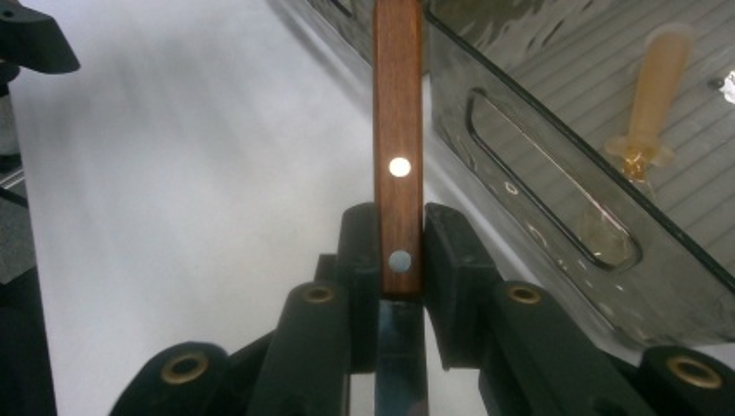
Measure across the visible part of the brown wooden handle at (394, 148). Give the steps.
Actual size ≈ 1.1 cm
Endpoints: (374, 149), (421, 148)
Size in the image = √((421 - 374)² + (149 - 148)²) = 47 px
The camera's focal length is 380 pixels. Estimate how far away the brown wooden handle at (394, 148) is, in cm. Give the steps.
Distance = focal length · actual size / size in the image = 380 · 1.1 / 47 = 8.9 cm
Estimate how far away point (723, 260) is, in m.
0.162
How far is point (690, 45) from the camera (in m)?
0.190
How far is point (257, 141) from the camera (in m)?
0.233
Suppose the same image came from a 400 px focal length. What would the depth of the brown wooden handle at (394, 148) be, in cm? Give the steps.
Distance = focal length · actual size / size in the image = 400 · 1.1 / 47 = 9.4 cm
